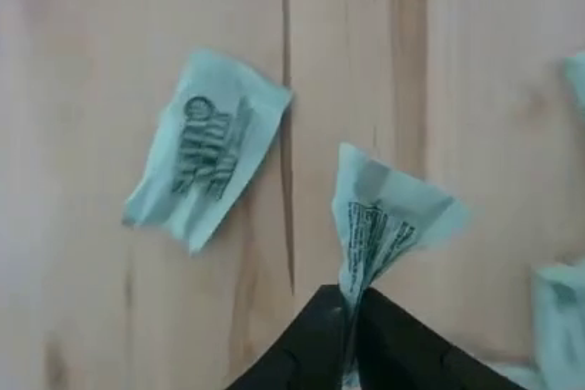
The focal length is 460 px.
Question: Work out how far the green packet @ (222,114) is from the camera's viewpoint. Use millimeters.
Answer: 144 millimeters

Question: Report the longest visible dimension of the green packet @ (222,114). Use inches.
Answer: 2.3 inches

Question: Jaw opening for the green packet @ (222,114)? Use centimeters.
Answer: 3.2 centimeters

